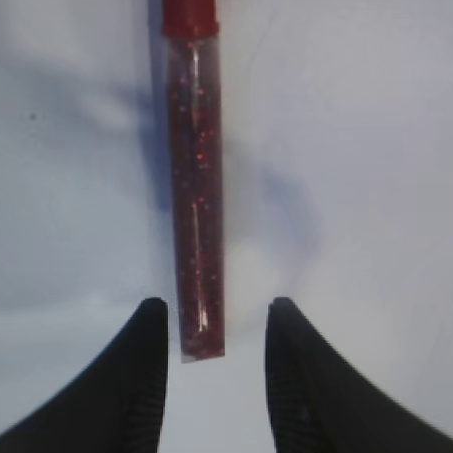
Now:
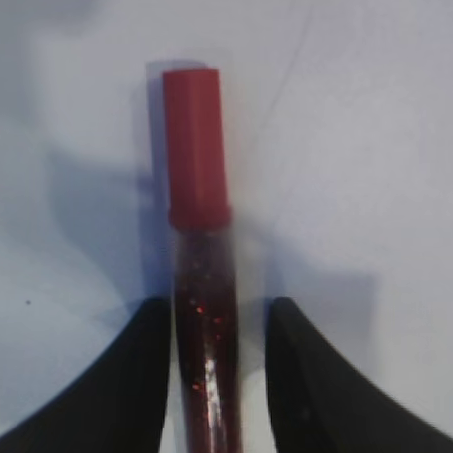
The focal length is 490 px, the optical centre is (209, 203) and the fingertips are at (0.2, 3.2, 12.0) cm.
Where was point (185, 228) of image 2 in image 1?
[177, 38]
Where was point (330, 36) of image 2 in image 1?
out of view
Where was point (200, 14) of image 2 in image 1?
out of view
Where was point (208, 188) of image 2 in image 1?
out of view
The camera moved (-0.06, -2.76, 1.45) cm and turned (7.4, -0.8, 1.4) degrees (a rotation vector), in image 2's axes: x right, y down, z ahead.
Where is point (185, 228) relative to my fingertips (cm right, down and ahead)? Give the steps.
Match in image 1: (177, 38)
Lens distortion: small
Corrected for the turn = (177, 38) rotated by (-7.4, 0.8, -1.4) degrees = (182, 107)
Parallax in y = 107 - 228 = -121 px
Pixels from centre = 107 - 203 = -96 px
Depth = (focal length × move down - pixels from centre × move ahead) / parallax = (490 × (-2.76) - (-96) × 1.45) / (-121) = (-1352.4 - (-139.2)) / (-121) = -1213.2 / (-121) = 10.0 cm
Right of the camera = (x - centre x) × depth / focal length = (185 - 209) × 10.0 / 490 = -0.5 cm
Down from the camera = (y - centre y) × depth / focal length = (228 - 203) × 10.0 / 490 = 0.5 cm
Offset = (right, down, depth) - fingertips = (-0.5, 0.5, 10.0) - (0.2, 3.2, 12.0) = (-0.7, -2.7, -2.0) cm
Is that point where the fingertips would close? no
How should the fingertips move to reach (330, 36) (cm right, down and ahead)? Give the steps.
Match in image 1: out of view, so can't triangulate
Depth ≈ 10.3 cm
Right of the camera = (x - centre x) × depth / focal length = (330 - 209) × 10.3 / 490 = 2.5 cm
Down from the camera = (y - centre y) × depth / focal length = (36 - 203) × 10.3 / 490 = -3.5 cm
Offset = (right, down, depth) - fingertips = (2.5, -3.5, 10.3) - (0.2, 3.2, 12.0) = (2.3, -6.7, -1.7) cm
Is that point where the fingertips would close? no
